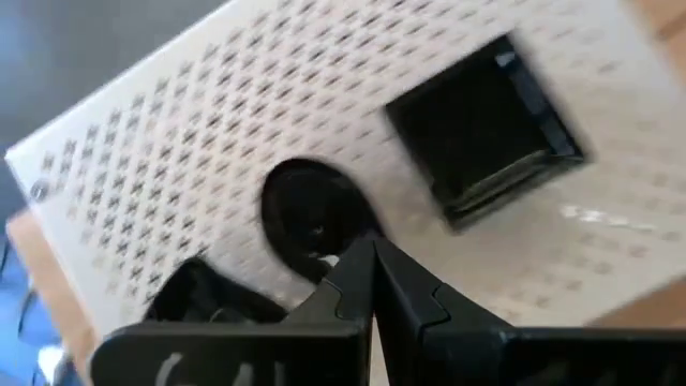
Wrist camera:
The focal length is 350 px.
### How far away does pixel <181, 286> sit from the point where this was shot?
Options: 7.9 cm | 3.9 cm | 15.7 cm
15.7 cm

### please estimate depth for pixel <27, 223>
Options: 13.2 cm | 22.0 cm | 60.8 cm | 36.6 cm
36.6 cm

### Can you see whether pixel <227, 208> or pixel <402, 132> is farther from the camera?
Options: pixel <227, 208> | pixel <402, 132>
pixel <227, 208>

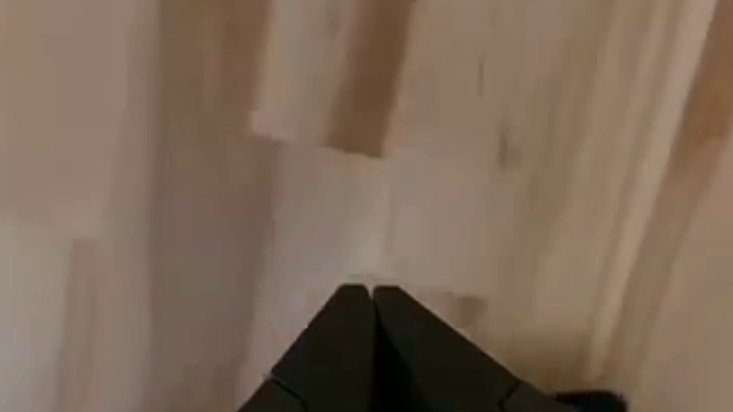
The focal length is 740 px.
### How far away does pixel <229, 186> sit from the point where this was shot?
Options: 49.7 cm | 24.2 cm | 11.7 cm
24.2 cm

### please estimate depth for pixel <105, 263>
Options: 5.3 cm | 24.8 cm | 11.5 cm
24.8 cm

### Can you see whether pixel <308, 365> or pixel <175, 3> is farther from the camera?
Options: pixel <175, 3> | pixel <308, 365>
pixel <175, 3>

